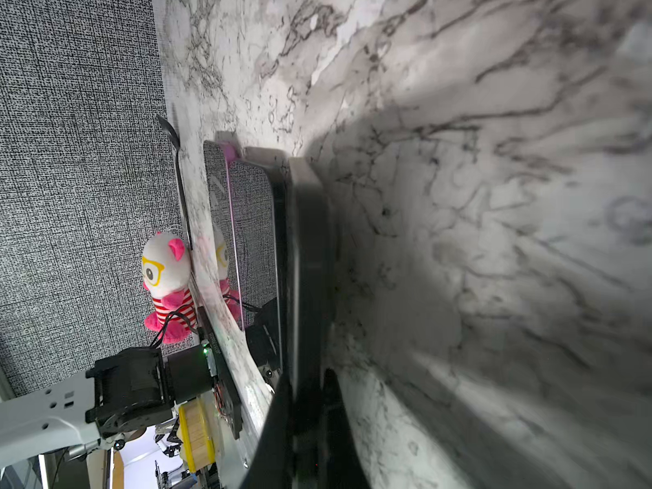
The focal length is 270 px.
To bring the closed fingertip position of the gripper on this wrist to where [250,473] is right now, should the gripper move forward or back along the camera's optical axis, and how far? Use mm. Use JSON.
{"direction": "back", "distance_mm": 37}

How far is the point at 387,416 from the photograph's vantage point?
104 millimetres

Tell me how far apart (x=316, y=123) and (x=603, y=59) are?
0.078 meters

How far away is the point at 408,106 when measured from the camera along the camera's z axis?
73 millimetres

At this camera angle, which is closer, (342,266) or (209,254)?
(342,266)

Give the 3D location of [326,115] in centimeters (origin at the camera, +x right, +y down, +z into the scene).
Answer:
(-0.1, -4.5, 10.1)

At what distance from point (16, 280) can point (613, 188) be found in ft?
2.501

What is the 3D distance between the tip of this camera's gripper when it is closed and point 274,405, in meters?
0.019

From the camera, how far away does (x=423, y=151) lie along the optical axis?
72 mm

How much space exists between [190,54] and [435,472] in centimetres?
32.8

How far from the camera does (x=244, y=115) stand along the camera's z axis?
0.538 feet

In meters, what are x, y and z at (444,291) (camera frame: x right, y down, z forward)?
(0.030, 0.011, 0.075)

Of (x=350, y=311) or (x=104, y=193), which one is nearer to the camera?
(x=350, y=311)

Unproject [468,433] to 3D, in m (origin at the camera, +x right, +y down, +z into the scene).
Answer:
(0.037, 0.046, 0.078)

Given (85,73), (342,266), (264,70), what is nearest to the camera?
(342,266)

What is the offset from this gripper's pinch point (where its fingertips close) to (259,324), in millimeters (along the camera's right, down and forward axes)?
(-33, 1, 81)

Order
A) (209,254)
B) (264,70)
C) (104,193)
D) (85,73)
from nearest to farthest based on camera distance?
(264,70) → (209,254) → (85,73) → (104,193)

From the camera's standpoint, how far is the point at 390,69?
75 mm

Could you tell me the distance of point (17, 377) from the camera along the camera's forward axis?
1.690 ft

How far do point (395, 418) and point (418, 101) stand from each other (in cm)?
9.5

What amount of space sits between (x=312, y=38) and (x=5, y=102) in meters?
0.603

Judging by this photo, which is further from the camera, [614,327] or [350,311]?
[350,311]

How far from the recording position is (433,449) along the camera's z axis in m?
0.089

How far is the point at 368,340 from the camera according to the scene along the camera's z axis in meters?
0.104

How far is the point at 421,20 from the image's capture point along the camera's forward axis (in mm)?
66

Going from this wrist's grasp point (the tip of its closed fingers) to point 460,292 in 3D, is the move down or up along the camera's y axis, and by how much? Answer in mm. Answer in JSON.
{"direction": "up", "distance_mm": 36}

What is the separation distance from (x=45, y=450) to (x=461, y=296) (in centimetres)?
43.8
